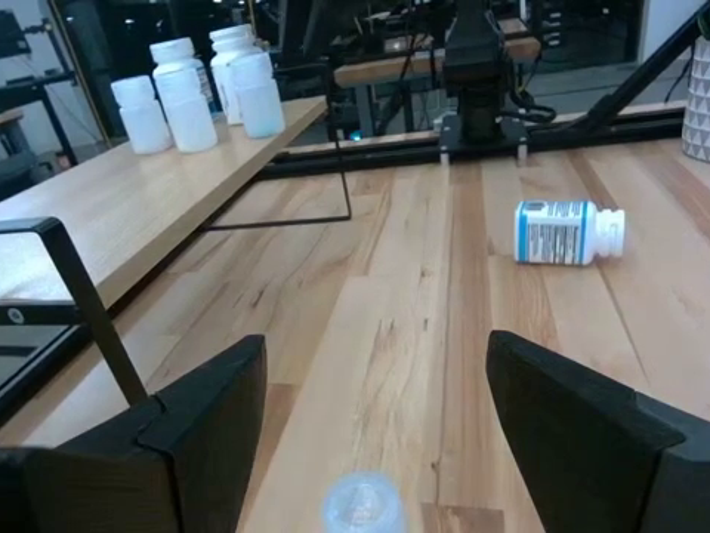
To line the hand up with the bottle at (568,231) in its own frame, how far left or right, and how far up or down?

Right: 7.2 inches, then down: 1.9 inches

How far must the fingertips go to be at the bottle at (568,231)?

13.5 inches

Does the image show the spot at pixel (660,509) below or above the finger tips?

Below

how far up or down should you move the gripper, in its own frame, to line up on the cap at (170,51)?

Up: 3.6 inches

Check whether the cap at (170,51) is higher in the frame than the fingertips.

Yes

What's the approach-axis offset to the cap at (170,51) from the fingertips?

12.7 inches

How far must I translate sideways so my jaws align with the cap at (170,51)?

Left: 5.5 inches

